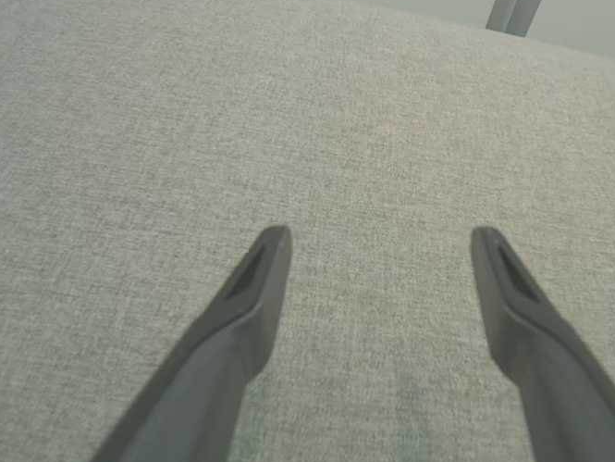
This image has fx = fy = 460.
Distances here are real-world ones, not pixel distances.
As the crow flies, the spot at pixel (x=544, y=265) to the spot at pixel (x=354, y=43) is 7.1 in.
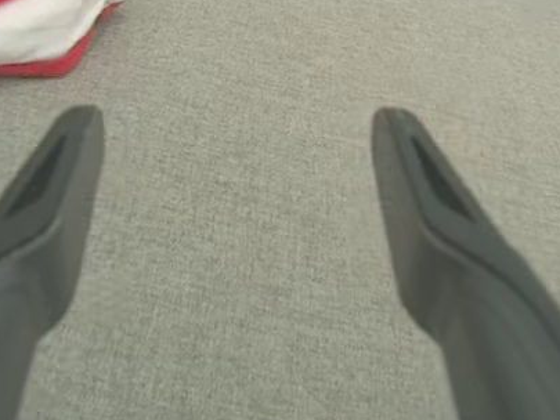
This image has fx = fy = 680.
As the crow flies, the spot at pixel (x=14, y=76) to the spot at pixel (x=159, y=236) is 3.4 in.
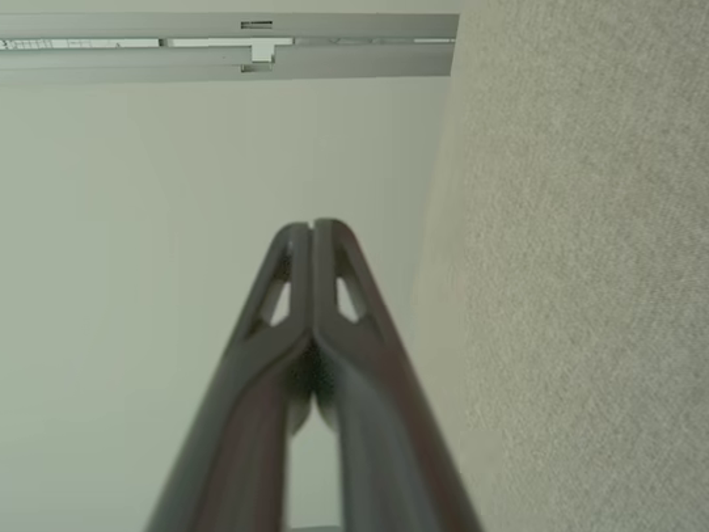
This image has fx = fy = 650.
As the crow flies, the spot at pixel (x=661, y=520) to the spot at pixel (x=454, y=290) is 7.5 in.
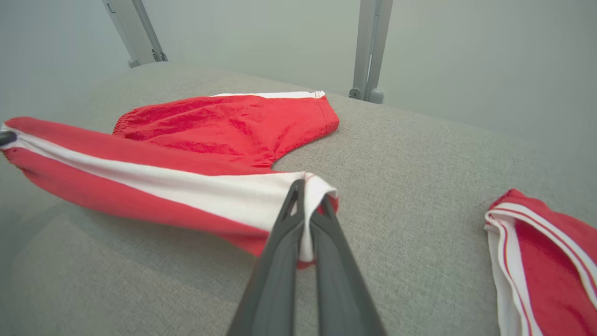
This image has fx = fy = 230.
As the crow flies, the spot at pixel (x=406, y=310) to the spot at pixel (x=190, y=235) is 7.7 in.
